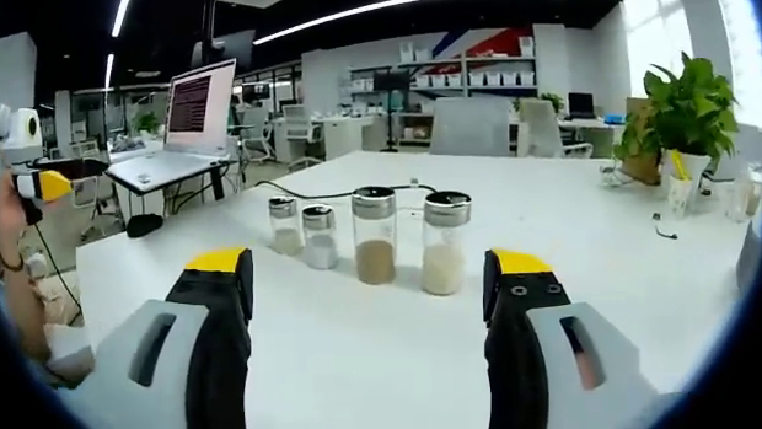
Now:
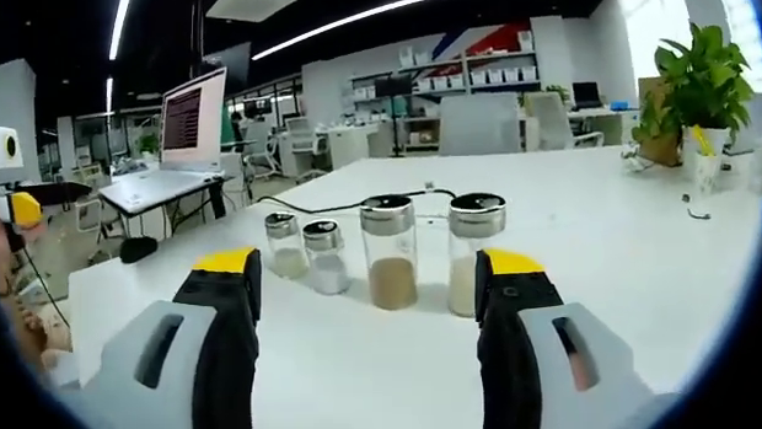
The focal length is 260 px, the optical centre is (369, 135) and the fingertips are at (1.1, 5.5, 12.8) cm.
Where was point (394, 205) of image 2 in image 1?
[380, 195]
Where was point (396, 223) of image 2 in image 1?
[381, 210]
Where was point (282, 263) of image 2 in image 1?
[280, 241]
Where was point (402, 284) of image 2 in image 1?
[383, 263]
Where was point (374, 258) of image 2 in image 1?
[361, 240]
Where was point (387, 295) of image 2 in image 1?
[370, 272]
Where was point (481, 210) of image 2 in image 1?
[449, 205]
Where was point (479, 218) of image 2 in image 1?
[449, 211]
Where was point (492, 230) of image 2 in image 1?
[457, 221]
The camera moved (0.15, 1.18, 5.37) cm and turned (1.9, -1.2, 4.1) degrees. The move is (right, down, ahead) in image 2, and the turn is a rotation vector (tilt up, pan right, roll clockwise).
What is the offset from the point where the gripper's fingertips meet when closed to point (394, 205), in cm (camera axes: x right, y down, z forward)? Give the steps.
Match in image 1: (380, 195)
Lens distortion: small
With the camera's turn undone = (380, 195) rotated by (-1.9, 1.2, -4.1) degrees = (390, 203)
Shift in x = 390 − 394 = -4 px, too small to triangulate
Depth ≈ 24.3 cm
Right of the camera ≈ 2.3 cm
Down from the camera ≈ 6.7 cm
From the fingertips = (right, down, depth) − fingertips = (2.3, 6.7, 24.3) − (1.1, 5.5, 12.8) = (1.2, 1.2, 11.5) cm
Between the fingers? no
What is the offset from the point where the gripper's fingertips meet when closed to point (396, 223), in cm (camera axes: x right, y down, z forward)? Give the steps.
Match in image 1: (381, 210)
Lens distortion: small
With the camera's turn undone = (381, 210) rotated by (-1.9, 1.2, -4.1) degrees = (392, 218)
Shift in y = 218 − 223 = -5 px, too small to triangulate
Depth ≈ 23.2 cm
Right of the camera ≈ 2.5 cm
Down from the camera ≈ 8.1 cm
From the fingertips = (right, down, depth) − fingertips = (2.5, 8.1, 23.2) − (1.1, 5.5, 12.8) = (1.4, 2.6, 10.4) cm
Between the fingers? no
